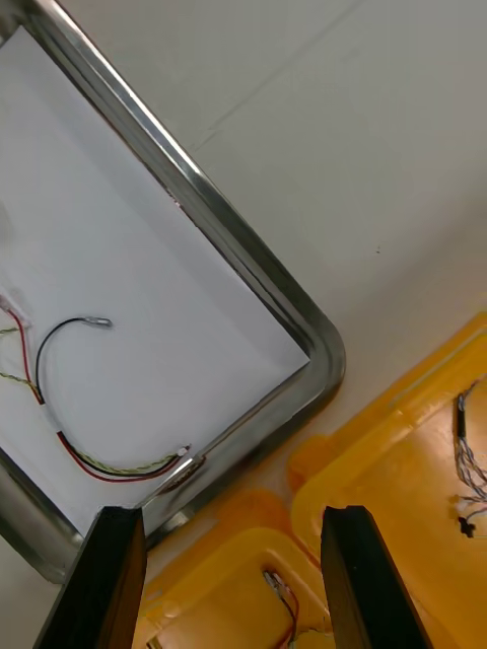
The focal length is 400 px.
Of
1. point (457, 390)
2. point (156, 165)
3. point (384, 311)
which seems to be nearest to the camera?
point (457, 390)

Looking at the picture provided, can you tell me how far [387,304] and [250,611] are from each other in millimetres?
252

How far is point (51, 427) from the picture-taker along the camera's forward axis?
0.29m

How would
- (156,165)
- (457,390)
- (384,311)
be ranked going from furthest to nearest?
(384,311)
(156,165)
(457,390)

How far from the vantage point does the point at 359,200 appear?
11.00 inches

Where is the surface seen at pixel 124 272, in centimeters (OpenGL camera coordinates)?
(-7.7, 3.6, -27.8)

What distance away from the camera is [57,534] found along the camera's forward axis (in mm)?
281

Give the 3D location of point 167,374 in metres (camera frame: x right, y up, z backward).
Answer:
(-0.048, -0.036, -0.285)

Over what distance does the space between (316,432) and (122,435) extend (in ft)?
0.46

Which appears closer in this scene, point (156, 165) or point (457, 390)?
point (457, 390)

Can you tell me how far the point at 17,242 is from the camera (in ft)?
0.90

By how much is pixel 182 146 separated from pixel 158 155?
1.19 inches

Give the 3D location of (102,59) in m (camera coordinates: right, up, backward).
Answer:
(-0.081, 0.163, -0.244)

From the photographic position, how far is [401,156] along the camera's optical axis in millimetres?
277

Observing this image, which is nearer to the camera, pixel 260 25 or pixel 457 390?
pixel 457 390

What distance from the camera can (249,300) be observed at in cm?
28.2

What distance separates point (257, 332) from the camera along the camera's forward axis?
0.28 metres

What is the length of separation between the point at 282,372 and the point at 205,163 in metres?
0.16

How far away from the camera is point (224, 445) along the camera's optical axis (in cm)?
28.4

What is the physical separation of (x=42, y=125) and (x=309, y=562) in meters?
0.33

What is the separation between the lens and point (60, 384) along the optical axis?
28.4cm

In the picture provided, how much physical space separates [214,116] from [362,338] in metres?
0.19
